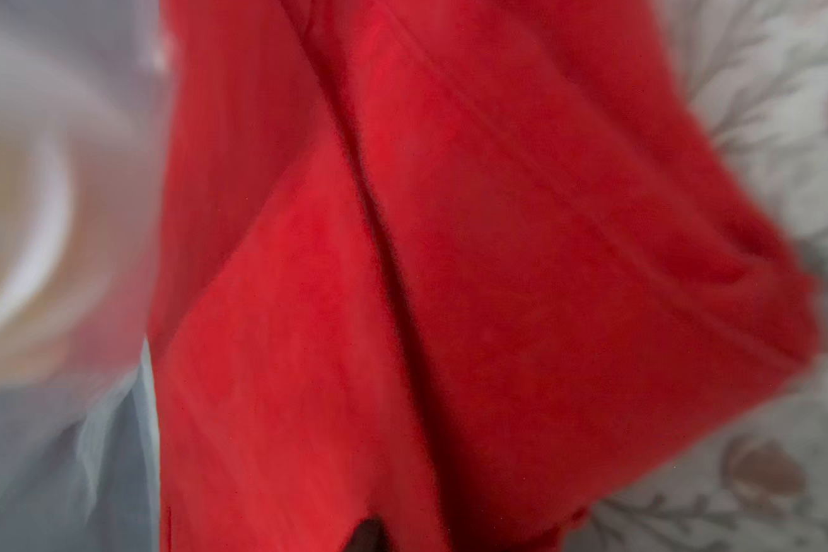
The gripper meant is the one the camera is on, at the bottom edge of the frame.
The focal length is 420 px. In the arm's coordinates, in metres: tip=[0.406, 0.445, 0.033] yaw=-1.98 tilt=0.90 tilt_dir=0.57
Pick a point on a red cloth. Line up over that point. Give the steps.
Red cloth: pixel (456, 255)
Going straight down, the gripper lands at: (458, 544)
Offset right in the image ≈ 0.003 m
Offset up in the image ≈ 0.059 m
Image right, in the arm's axes = (cos(yaw), sin(yaw)) = (cos(-1.98), sin(-1.98)) = (-0.398, -0.917)
Image up, in the arm's axes = (-sin(yaw), cos(yaw)) = (0.917, -0.398)
Move = offset right × image right + offset up × image up = 0.003 × (-0.398, -0.917) + 0.059 × (0.917, -0.398) = (0.053, -0.026) m
Goal = tip + move = (0.406, 0.445) + (0.053, -0.026) = (0.459, 0.419) m
Length of the move = √(0.053² + (-0.026)²) = 0.059 m
Already lined up (within 0.02 m)? 0.059 ≥ 0.02, so no
